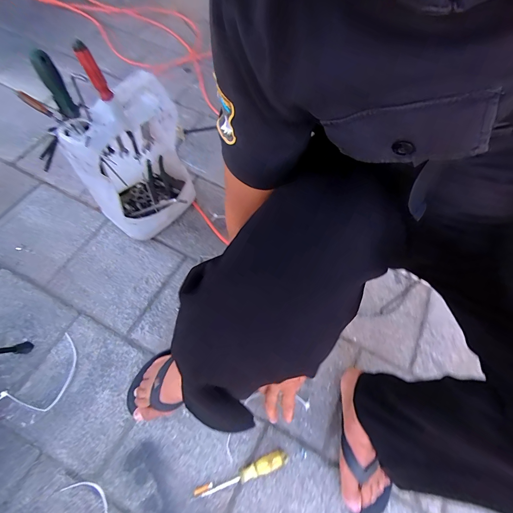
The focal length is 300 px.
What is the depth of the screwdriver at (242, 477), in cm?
60.3
